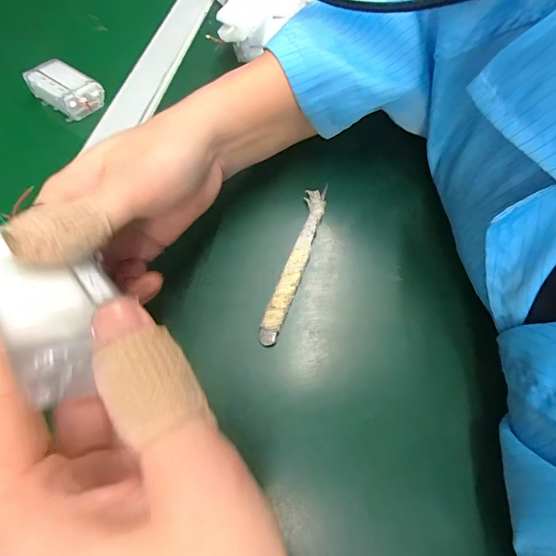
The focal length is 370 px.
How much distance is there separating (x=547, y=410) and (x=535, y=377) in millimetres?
14

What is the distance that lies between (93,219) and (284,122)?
0.14m

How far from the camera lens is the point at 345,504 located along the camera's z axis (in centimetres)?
27.5

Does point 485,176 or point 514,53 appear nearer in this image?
point 514,53

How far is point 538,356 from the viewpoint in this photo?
0.538 ft

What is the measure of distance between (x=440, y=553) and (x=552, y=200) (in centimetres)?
21.0

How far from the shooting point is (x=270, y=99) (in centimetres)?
21.6

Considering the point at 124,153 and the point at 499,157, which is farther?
the point at 499,157

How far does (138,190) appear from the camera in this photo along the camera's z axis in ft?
0.50

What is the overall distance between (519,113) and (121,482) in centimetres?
20.3

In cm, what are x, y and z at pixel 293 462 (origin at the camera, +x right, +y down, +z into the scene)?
(1.2, 15.4, 31.2)

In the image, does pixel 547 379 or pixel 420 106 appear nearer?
pixel 547 379

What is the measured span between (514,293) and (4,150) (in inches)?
25.99

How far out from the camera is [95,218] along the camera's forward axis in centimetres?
14.3

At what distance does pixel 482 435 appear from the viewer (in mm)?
253

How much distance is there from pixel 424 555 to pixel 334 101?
28.8cm

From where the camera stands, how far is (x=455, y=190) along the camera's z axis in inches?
8.80

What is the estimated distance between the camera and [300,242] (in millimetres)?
248

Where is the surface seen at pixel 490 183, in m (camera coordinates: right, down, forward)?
(0.113, -0.051, 0.194)

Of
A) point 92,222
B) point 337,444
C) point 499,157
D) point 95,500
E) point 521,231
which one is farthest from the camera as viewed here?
point 337,444

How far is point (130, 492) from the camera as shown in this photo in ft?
0.33

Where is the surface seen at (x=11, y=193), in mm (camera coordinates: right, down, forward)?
(-417, -134, 561)

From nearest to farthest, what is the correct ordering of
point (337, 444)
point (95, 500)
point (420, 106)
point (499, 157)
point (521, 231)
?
point (95, 500)
point (521, 231)
point (499, 157)
point (420, 106)
point (337, 444)
